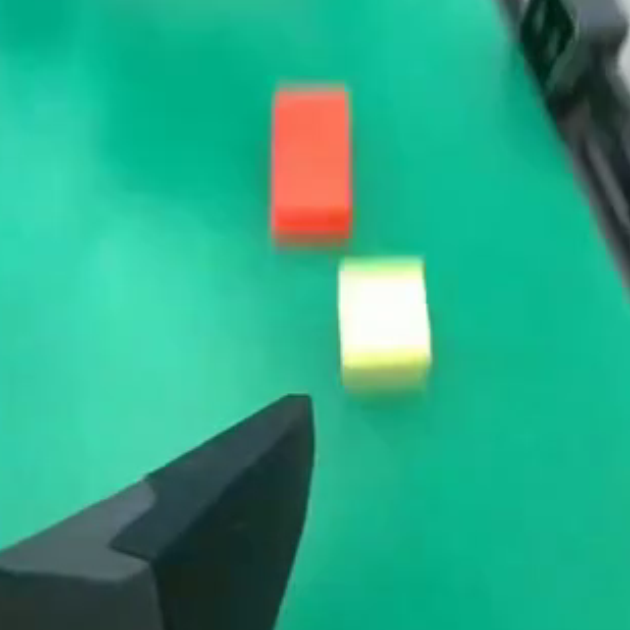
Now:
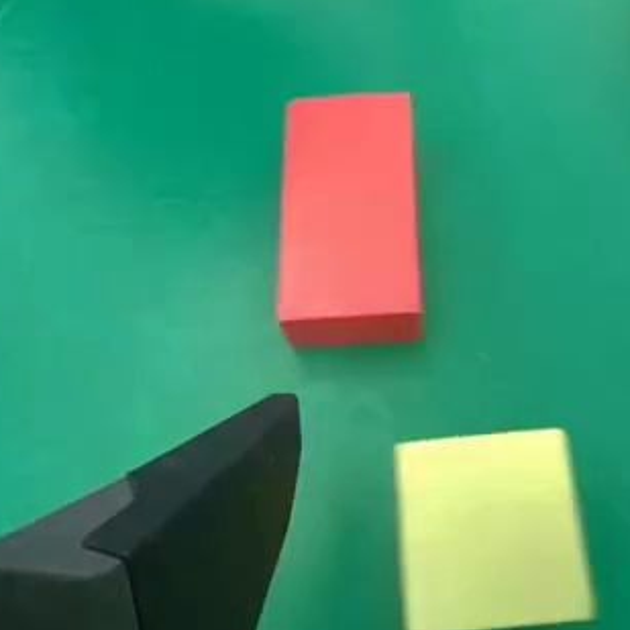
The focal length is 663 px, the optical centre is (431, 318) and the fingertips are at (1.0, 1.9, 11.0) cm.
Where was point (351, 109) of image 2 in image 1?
[313, 100]
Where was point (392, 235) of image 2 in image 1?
[336, 170]
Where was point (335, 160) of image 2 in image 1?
[303, 128]
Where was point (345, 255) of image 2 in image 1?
[310, 179]
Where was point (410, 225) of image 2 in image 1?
[346, 166]
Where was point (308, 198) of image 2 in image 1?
[288, 148]
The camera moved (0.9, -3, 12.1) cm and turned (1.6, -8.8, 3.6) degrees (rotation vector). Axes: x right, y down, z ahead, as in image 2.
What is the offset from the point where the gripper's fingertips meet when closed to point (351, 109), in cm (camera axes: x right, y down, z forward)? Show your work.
Same point in image 1: (313, 100)
Lens distortion: small
With the camera's turn undone = (313, 100) rotated by (-1.6, 8.8, -3.6) degrees = (404, 128)
Parallax in x = 404 - 351 = 53 px
Pixels from centre = 404 - 431 = -27 px
Depth = (focal length * move right - pixels from centre * move ahead) / parallax = (663 * 0.9 - (-27) * 12.1) / 53 = (596.7 - (-326.7)) / 53 = 923.4 / 53 = 17.4 cm
Right of the camera = (x - centre x) * depth / focal length = (351 - 431) * 17.4 / 663 = -2.1 cm
Down from the camera = (y - centre y) * depth / focal length = (109 - 318) * 17.4 / 663 = -5.5 cm
Offset = (right, down, depth) - fingertips = (-2.1, -5.5, 17.4) - (1.0, 1.9, 11.0) = (-3.1, -7.4, 6.4) cm
If I closed now, would that point be between the fingertips? no
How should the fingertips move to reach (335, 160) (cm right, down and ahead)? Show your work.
Same point in image 1: (303, 128)
Lens distortion: small
With the camera's turn undone = (303, 128) rotated by (-1.6, 8.8, -3.6) degrees = (396, 156)
Parallax in x = 396 - 335 = 61 px
Pixels from centre = 396 - 431 = -35 px
Depth = (focal length * move right - pixels from centre * move ahead) / parallax = (663 * 0.9 - (-35) * 12.1) / 61 = (596.7 - (-423.5)) / 61 = 1020.2 / 61 = 16.7 cm
Right of the camera = (x - centre x) * depth / focal length = (335 - 431) * 16.7 / 663 = -2.4 cm
Down from the camera = (y - centre y) * depth / focal length = (160 - 318) * 16.7 / 663 = -4.0 cm
Offset = (right, down, depth) - fingertips = (-2.4, -4.0, 16.7) - (1.0, 1.9, 11.0) = (-3.4, -5.9, 5.7) cm
If I closed now, would that point be between the fingertips? no
